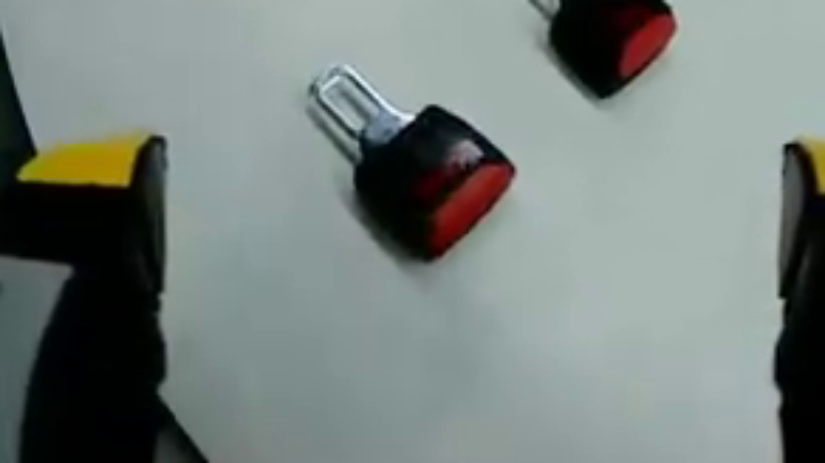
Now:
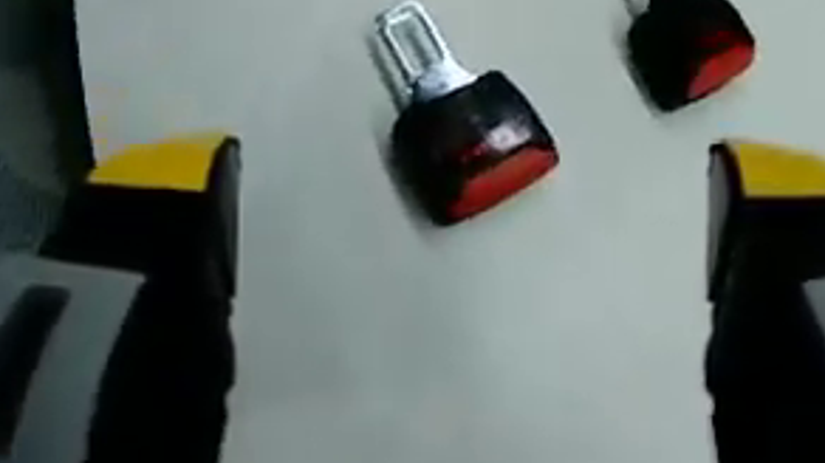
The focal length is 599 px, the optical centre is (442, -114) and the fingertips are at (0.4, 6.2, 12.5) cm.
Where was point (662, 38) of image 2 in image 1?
[581, 31]
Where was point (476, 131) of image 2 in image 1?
[429, 165]
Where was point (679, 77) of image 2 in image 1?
[608, 62]
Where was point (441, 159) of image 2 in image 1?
[405, 200]
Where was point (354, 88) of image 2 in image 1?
[308, 157]
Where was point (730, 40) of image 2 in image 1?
[647, 15]
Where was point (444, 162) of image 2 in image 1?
[410, 201]
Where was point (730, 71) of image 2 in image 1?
[656, 44]
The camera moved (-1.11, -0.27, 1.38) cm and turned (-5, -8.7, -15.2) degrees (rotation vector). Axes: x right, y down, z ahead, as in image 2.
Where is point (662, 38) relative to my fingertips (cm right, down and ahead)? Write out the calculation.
Match in image 1: (581, 31)
Lens distortion: too large to triangulate
Depth ≈ 24.3 cm
Right of the camera ≈ 9.6 cm
Down from the camera ≈ 6.6 cm
From the fingertips = (right, down, depth) − fingertips = (9.6, 6.6, 24.3) − (0.4, 6.2, 12.5) = (9.2, 0.4, 11.8) cm
Would closing now pinch that exact spot? no
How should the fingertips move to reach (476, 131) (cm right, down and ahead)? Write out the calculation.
Match in image 1: (429, 165)
Lens distortion: too large to triangulate
Depth ≈ 19.7 cm
Right of the camera ≈ 1.2 cm
Down from the camera ≈ 8.6 cm
From the fingertips = (right, down, depth) − fingertips = (1.2, 8.6, 19.7) − (0.4, 6.2, 12.5) = (0.8, 2.4, 7.2) cm
Would closing now pinch that exact spot? no
